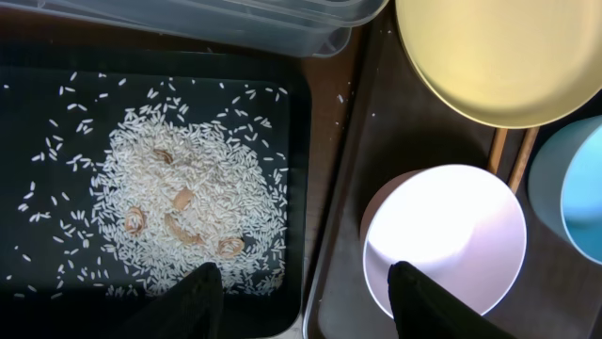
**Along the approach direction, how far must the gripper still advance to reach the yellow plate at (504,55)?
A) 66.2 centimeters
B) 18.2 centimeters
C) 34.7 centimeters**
B

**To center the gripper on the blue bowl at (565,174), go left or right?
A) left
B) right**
B

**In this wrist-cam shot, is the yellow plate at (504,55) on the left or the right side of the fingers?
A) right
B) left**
A

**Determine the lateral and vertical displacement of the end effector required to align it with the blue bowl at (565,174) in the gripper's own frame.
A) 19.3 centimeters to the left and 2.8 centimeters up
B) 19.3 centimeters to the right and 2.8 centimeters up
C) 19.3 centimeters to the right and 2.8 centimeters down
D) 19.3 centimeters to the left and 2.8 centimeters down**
C

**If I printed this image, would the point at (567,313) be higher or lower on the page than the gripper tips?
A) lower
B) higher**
A

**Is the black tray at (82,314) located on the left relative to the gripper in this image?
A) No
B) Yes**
B

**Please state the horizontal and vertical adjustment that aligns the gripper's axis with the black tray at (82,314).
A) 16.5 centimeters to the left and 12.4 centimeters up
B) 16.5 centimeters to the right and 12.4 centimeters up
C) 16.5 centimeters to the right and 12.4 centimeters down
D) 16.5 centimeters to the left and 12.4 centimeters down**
D

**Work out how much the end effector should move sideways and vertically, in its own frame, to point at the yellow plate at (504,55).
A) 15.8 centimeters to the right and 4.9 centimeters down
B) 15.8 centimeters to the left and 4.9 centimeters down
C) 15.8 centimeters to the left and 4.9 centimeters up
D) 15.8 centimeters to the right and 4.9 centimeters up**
D

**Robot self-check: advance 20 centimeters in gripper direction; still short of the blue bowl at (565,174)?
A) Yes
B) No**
B

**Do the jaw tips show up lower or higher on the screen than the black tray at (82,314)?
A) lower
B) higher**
B

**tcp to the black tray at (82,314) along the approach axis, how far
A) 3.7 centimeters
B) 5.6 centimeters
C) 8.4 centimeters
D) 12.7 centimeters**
C

